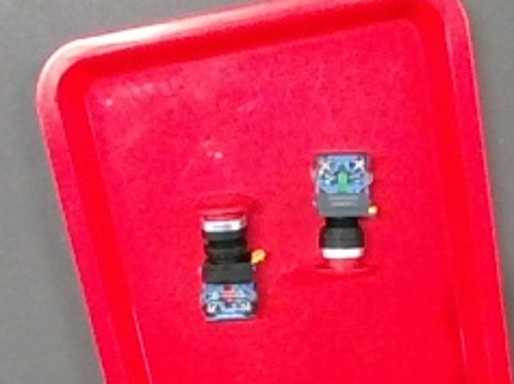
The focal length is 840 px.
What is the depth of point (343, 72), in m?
0.533
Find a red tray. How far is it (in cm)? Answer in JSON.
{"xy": [367, 382], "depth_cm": 58.8}
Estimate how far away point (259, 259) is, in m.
0.555
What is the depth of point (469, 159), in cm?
53.0
